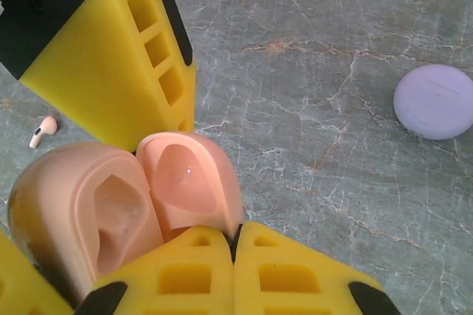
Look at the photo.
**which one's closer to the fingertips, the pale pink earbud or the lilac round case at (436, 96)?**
the lilac round case

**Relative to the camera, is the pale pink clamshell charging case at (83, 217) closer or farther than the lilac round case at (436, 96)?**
closer

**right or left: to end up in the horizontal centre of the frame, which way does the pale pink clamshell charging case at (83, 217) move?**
right

